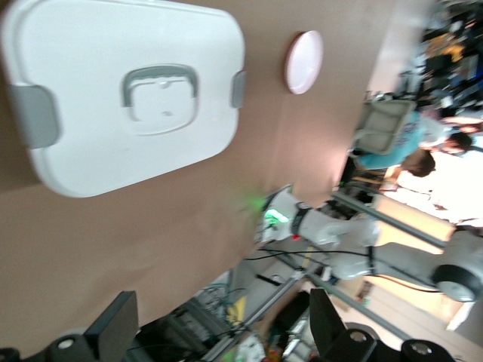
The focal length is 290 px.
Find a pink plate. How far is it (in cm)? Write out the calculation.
Position in the image: (303, 62)
Endpoints: (296, 94), (309, 31)
Apparent span = √((309 − 296)² + (94 − 31)²) = 64 px
Physical span ≈ 18.6 cm
Distance = focal length × physical span / apparent span = 290 × 18.6 / 64 = 84.3 cm
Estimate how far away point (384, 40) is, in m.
1.40
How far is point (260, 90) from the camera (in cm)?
81.7
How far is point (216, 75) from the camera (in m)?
0.47
